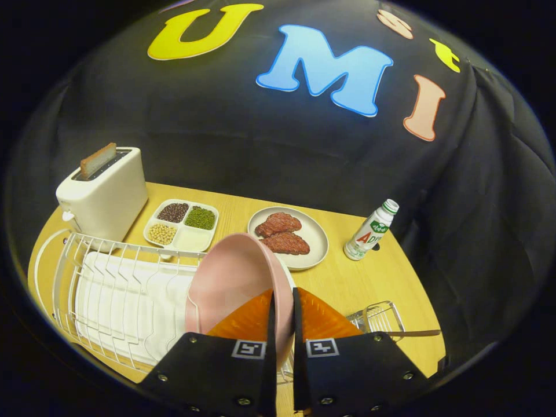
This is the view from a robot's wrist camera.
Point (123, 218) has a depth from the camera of 29.3 centimetres.
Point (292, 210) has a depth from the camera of 50.3 centimetres.
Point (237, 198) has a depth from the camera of 53.9 centimetres.
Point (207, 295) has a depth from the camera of 20.0 centimetres.
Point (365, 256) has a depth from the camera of 46.1 centimetres.
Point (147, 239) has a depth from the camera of 31.7 centimetres.
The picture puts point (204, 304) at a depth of 19.3 centimetres.
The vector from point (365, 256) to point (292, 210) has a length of 24.8 centimetres.
